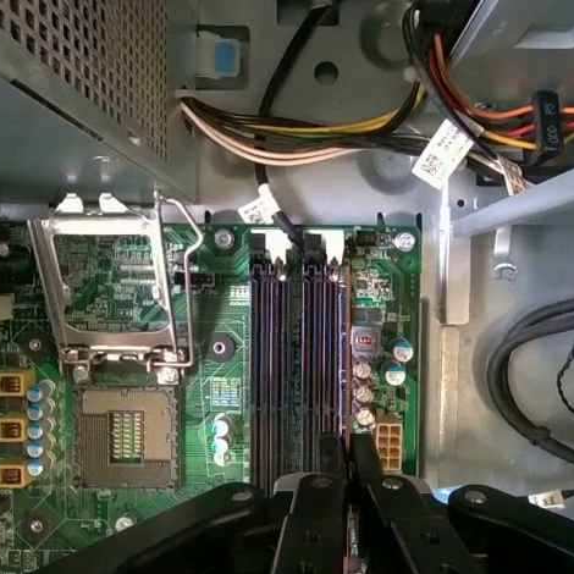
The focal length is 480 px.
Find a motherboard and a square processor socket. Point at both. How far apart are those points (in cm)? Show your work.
Motherboard: at (48, 457), depth ~ 19.3 cm
Square processor socket: at (126, 424), depth ~ 19.3 cm
Offset in the image plane ~ 3.4 cm
Depth offset = 19.3 - 19.3 = 0.0 cm
Total distance = sqrt(offset in the image plane**2 + depth offset**2) = sqrt(3.4**2 + 0.0**2) = 3.4 cm
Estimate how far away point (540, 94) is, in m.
0.168
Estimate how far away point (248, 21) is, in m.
0.199
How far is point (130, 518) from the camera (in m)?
0.194
